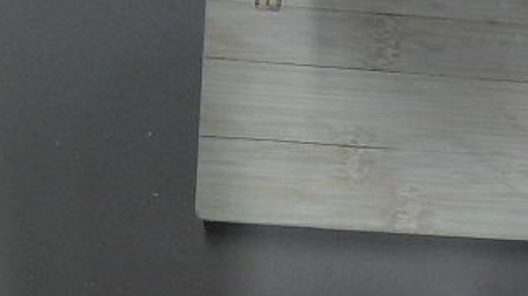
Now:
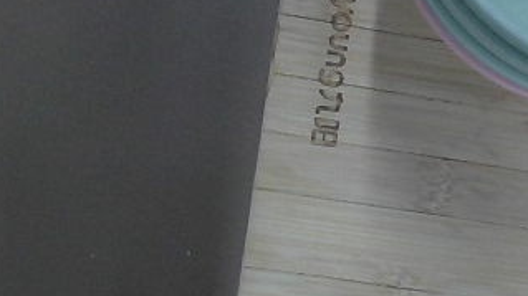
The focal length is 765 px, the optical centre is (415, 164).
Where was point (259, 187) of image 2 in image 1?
[207, 57]
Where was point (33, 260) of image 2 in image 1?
[1, 151]
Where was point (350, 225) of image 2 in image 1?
[301, 88]
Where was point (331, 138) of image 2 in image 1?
[275, 2]
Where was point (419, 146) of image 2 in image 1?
[363, 3]
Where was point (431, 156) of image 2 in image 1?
[375, 12]
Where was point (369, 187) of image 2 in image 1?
[317, 48]
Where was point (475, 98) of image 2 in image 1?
out of view
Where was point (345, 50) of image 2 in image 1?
out of view
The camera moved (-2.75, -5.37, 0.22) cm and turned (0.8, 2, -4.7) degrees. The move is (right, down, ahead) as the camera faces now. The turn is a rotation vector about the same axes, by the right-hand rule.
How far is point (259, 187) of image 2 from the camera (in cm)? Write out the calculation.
Same point in image 1: (207, 57)
Lens distortion: small
With the camera's turn undone = (207, 57) rotated by (-0.8, -2, 4.7) degrees = (188, 49)
Disparity in y = 49 - 187 = -138 px
Pixels from centre = 49 - 164 = -115 px
Depth = (focal length · move down - pixels from centre · move ahead) / disparity = (765 · (-5.37) - (-115) · 0.22) / (-138) = (-4108.05 - (-25.3)) / (-138) = -4082.75 / (-138) = 29.6 cm
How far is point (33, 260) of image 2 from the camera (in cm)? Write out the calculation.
Same point in image 1: (1, 151)
Lens distortion: small
With the camera's turn undone = (1, 151) rotated by (-0.8, -2, 4.7) degrees = (-32, 126)
Disparity in y = 126 - 260 = -134 px
Pixels from centre = 126 - 164 = -38 px
Depth = (focal length · move down - pixels from centre · move ahead) / disparity = (765 · (-5.37) - (-38) · 0.22) / (-134) = (-4108.05 - (-8.36)) / (-134) = -4099.69 / (-134) = 30.6 cm
